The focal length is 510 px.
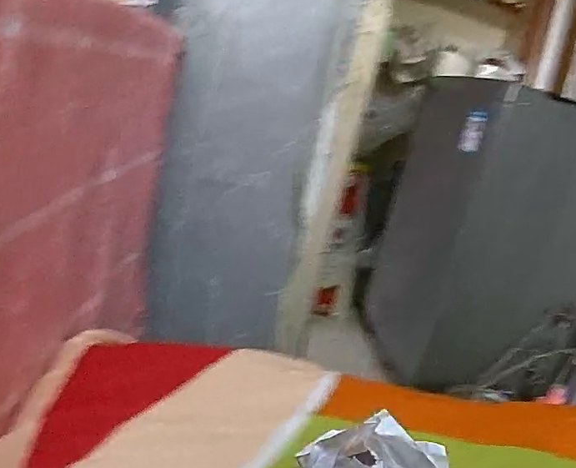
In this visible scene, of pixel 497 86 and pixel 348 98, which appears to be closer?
pixel 348 98

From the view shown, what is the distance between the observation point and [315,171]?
696mm

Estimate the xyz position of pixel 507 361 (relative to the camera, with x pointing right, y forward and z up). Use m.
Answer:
(0.542, 1.155, -0.300)

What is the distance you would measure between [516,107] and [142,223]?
2.755 feet

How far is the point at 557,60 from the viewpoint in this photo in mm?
1731

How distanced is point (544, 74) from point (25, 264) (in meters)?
1.991

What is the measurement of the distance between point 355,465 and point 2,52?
22.6 centimetres

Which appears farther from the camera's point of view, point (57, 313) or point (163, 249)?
point (163, 249)

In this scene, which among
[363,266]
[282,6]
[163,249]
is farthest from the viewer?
[363,266]

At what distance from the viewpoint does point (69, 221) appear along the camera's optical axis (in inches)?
13.56

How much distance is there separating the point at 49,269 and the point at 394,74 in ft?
5.448

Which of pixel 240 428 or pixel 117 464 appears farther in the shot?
pixel 240 428

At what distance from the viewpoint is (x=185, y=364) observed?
338 millimetres

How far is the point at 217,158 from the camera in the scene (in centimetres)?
68.0

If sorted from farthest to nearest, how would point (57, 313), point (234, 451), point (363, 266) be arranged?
1. point (363, 266)
2. point (57, 313)
3. point (234, 451)

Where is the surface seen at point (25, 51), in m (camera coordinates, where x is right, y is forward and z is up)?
(-0.131, 0.224, 0.099)

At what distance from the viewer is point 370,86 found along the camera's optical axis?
675 mm

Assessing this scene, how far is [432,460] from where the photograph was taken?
123 mm

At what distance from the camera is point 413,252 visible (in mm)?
1345

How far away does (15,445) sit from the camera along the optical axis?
8.87 inches

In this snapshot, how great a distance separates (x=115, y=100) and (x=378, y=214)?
1.366 m

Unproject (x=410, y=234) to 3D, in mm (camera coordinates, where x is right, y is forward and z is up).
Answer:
(333, 1383, 5)

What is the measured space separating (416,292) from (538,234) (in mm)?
350
